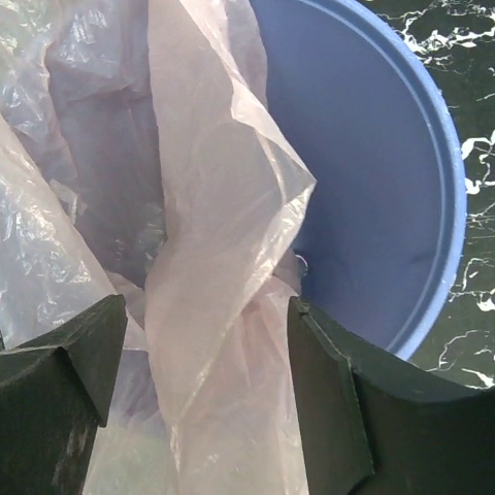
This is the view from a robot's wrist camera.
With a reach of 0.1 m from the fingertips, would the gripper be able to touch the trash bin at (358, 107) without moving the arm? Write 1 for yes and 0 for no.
0

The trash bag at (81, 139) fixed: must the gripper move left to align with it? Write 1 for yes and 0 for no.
1

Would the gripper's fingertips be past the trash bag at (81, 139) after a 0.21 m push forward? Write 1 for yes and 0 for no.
1

